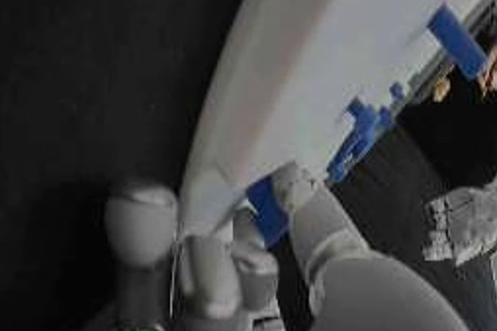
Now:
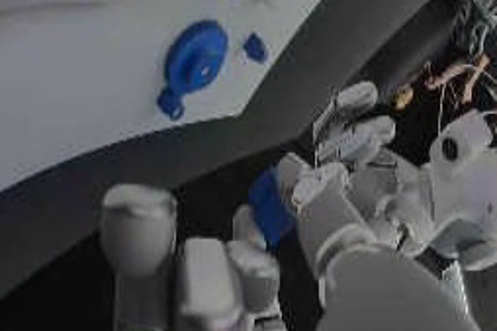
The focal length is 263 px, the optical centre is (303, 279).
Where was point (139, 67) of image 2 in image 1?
[328, 154]
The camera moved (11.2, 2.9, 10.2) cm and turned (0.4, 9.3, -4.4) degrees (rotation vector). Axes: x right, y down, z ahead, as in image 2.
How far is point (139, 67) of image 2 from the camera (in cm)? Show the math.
Same point in image 1: (328, 154)
Lens distortion: too large to triangulate
Depth by eye ≈ 14.8 cm
